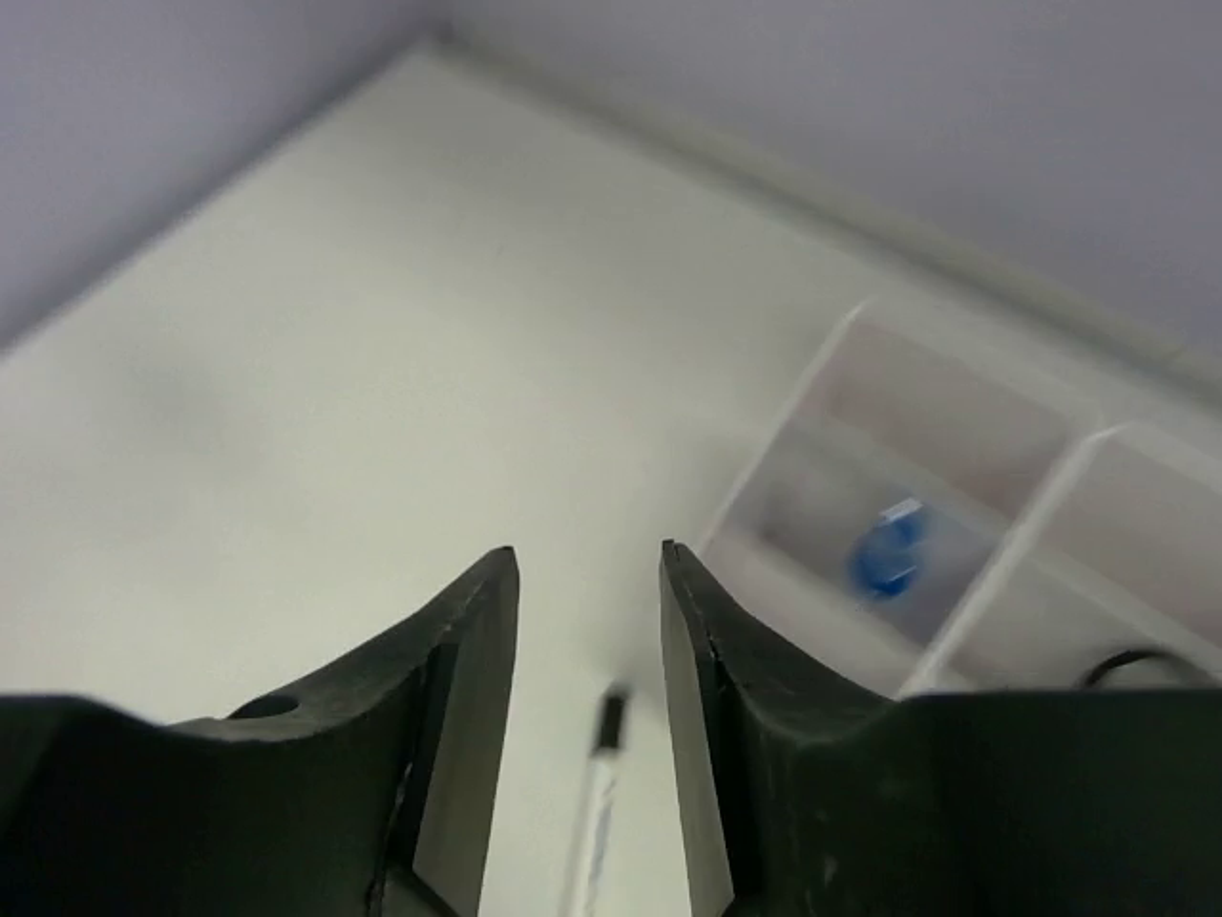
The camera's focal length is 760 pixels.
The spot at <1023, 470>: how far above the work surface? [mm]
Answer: 93
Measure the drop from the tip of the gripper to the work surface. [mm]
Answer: 229
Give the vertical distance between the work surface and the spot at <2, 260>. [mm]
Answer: 31
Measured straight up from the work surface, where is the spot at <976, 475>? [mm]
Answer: 74
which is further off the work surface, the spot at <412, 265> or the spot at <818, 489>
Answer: spot at <818, 489>
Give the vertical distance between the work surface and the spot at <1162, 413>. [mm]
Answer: 0
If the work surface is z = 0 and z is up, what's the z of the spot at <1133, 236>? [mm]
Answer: 47
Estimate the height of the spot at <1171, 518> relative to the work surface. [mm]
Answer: 110
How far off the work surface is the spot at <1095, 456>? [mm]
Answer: 125
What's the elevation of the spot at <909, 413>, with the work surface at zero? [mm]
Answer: 84
